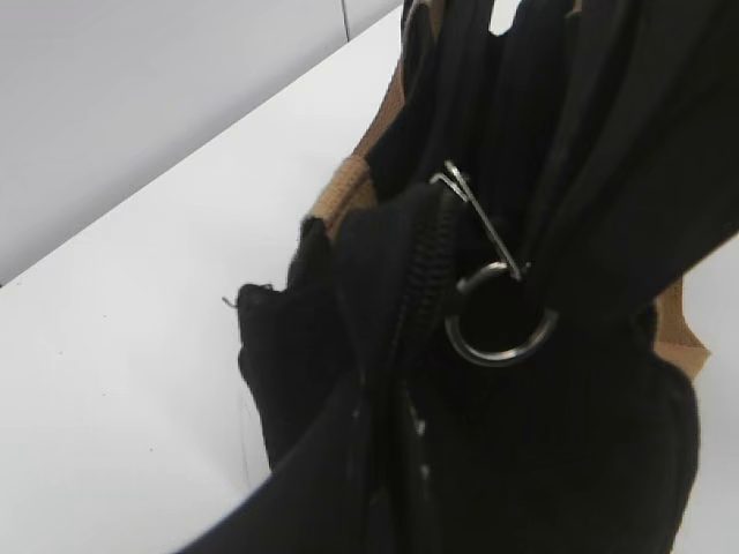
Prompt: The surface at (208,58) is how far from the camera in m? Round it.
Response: About 0.45 metres from the camera.

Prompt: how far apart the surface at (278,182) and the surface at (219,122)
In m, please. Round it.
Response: Close to 0.14 metres.

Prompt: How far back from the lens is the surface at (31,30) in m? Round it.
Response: The camera is 0.35 metres from the surface at (31,30).

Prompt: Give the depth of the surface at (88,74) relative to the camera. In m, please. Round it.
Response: I'd estimate 0.39 metres.

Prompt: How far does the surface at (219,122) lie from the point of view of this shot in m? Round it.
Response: 0.49 metres or so.

